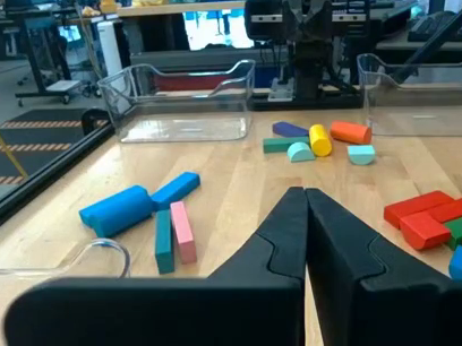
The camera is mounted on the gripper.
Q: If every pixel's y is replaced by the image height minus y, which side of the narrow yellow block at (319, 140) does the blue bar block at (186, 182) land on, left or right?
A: left
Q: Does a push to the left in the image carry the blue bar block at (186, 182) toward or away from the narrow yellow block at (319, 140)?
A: away from
